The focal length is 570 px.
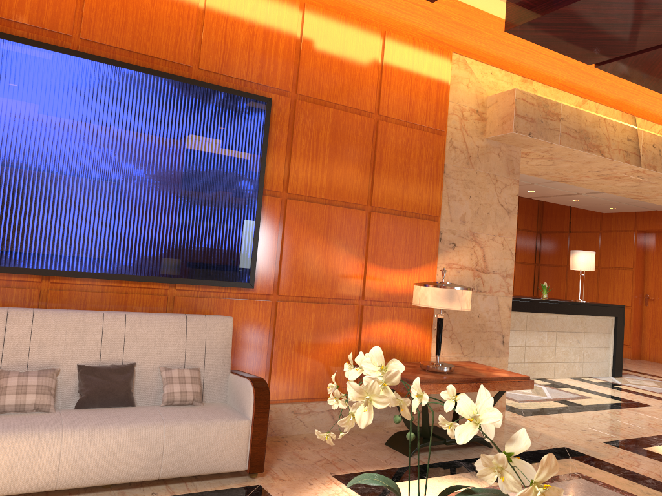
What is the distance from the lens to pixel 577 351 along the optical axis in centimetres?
874

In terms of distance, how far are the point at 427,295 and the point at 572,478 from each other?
162cm

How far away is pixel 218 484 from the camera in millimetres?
3393

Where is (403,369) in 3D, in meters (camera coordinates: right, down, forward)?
(0.20, 0.40, 1.60)

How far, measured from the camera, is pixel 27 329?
3314 mm

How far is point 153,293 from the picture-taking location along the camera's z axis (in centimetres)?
397

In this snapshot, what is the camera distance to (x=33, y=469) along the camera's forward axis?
289 centimetres

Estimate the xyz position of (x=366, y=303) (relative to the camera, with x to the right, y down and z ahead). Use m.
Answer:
(0.30, 0.67, 4.87)

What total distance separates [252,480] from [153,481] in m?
0.58

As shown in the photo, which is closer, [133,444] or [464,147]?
[133,444]

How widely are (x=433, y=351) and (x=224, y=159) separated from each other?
260cm

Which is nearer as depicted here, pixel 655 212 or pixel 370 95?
pixel 370 95

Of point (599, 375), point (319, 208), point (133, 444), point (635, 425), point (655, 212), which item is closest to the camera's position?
point (133, 444)

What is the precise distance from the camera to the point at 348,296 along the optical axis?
187 inches

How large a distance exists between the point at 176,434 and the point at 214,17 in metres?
2.89

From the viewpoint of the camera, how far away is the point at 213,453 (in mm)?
3365

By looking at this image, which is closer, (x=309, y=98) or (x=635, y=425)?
(x=309, y=98)

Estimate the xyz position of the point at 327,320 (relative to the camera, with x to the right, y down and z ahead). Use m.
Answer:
(-0.03, 0.77, 4.64)

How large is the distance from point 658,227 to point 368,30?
30.7 feet

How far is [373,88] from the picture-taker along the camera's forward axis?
493cm

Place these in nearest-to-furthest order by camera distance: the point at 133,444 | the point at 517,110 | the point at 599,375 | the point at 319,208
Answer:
1. the point at 133,444
2. the point at 319,208
3. the point at 517,110
4. the point at 599,375

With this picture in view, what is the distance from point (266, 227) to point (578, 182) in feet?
16.1

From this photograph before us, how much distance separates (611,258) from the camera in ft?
40.7
